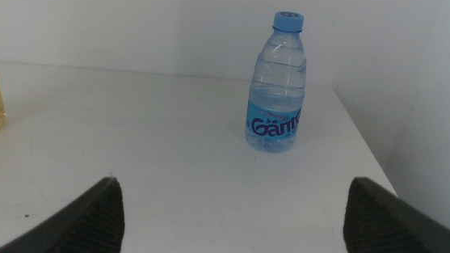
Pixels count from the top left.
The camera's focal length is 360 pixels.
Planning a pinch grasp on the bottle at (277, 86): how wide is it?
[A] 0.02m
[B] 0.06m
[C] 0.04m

B

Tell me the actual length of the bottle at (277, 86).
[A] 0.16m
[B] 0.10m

A

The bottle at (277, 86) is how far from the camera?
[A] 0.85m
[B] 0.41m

B

